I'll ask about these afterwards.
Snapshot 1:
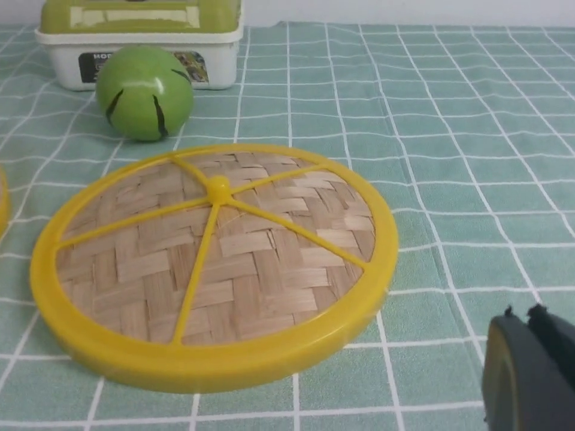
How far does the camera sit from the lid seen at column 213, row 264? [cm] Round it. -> 30
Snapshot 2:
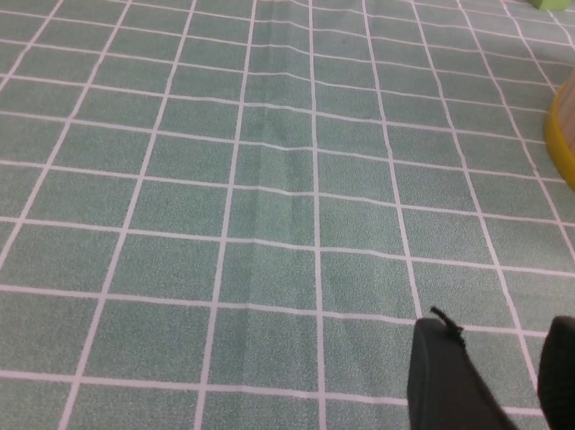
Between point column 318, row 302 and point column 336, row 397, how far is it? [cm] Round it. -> 5
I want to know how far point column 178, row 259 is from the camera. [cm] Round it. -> 28
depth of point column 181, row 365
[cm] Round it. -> 24
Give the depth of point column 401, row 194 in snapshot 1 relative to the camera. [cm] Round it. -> 40
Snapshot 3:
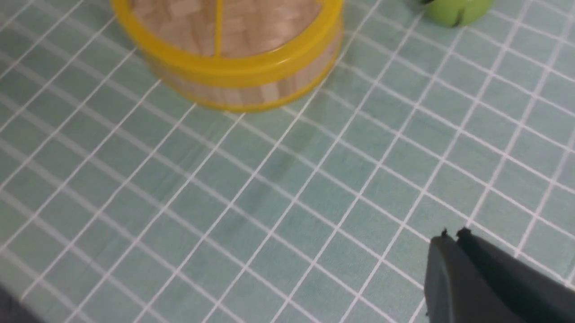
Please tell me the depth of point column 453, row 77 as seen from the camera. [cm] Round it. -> 43
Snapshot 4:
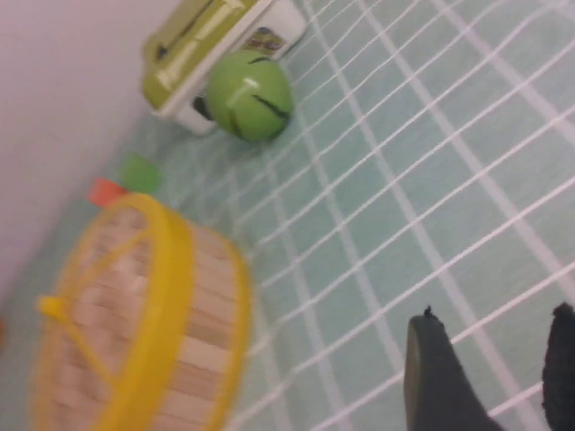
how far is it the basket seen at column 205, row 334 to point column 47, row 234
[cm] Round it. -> 71
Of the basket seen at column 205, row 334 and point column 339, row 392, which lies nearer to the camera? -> point column 339, row 392
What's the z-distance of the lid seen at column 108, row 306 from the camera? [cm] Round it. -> 39
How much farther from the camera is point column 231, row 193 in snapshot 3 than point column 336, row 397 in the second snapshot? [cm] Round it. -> 16
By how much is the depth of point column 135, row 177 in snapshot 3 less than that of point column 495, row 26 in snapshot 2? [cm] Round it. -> 15
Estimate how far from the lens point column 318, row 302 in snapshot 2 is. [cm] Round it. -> 28
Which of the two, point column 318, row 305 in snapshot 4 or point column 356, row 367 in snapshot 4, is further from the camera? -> point column 318, row 305 in snapshot 4
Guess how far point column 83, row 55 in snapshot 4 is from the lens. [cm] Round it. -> 78
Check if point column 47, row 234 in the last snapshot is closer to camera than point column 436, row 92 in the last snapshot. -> No.
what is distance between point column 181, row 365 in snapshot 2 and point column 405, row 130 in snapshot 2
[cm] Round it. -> 25
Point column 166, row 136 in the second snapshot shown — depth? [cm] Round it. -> 35
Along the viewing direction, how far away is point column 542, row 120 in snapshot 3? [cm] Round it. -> 41
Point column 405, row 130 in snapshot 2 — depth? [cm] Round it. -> 40
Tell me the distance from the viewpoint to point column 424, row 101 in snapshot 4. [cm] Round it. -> 37
